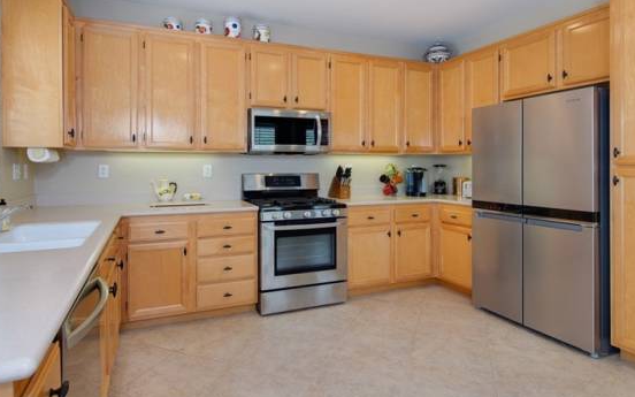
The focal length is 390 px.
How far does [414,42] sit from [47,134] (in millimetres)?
3634

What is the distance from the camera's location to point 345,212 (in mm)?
3508

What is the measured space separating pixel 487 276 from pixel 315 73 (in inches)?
91.2

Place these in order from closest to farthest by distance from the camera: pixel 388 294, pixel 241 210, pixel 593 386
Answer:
pixel 593 386, pixel 241 210, pixel 388 294

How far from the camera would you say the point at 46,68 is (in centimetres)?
244

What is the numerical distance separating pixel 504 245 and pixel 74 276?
288 cm

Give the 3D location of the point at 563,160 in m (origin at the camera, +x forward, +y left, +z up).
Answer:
(2.61, -1.64, 0.26)

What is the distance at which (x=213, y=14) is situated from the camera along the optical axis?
344 cm

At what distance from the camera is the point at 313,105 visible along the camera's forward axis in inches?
143

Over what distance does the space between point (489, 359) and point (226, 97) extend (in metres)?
2.75

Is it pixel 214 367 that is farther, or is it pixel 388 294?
pixel 388 294

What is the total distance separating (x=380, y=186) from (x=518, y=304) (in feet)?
6.12

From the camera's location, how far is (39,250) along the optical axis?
1567mm

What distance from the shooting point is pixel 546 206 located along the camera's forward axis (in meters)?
2.74

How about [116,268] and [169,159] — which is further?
[169,159]

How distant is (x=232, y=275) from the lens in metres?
3.17

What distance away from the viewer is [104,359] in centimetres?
179

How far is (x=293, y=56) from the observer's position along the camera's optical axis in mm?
3501

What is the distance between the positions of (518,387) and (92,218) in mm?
2700

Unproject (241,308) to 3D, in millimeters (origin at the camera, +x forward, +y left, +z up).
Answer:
(3277, 628, -897)

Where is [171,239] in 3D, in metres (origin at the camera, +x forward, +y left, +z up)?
(2.96, 1.09, -0.30)

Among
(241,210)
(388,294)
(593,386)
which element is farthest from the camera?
(388,294)

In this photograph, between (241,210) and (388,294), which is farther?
(388,294)
